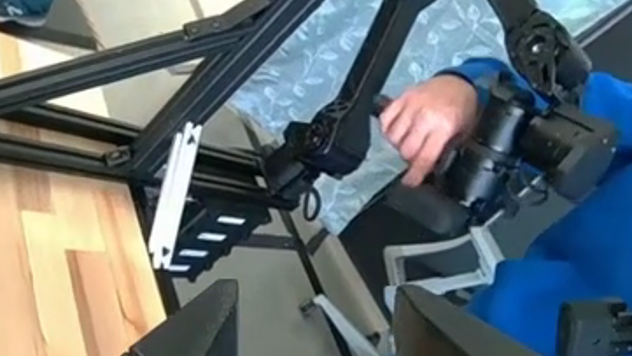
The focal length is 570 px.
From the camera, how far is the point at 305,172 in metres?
0.794

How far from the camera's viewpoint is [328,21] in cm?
254.9

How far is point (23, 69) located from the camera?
0.608m

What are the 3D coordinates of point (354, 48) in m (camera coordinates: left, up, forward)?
(-0.169, 0.586, 2.641)

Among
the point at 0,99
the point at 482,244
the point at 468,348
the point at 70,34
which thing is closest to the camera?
the point at 468,348

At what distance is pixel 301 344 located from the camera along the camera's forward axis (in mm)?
2109

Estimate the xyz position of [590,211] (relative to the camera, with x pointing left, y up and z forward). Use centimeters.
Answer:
(-41.5, -5.2, 88.2)

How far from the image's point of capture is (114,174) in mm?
604

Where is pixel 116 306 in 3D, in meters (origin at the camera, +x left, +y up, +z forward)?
(0.187, -0.120, 0.513)

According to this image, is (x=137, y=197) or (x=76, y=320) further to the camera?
(x=137, y=197)

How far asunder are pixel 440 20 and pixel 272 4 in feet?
6.805

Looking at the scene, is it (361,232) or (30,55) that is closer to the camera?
(30,55)

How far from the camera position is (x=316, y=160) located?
2.523 ft

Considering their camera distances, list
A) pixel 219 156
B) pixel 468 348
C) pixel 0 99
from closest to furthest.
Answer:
1. pixel 468 348
2. pixel 0 99
3. pixel 219 156

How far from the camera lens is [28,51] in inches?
24.94

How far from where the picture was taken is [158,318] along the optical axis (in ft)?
1.777

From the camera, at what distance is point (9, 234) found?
0.476 meters

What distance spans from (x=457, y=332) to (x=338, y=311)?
2300 millimetres

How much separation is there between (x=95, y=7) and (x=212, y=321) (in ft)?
8.812

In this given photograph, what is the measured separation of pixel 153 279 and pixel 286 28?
28.0 cm

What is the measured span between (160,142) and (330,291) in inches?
76.17

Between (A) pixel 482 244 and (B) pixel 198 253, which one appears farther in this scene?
(A) pixel 482 244

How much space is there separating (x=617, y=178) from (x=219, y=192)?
59.4cm
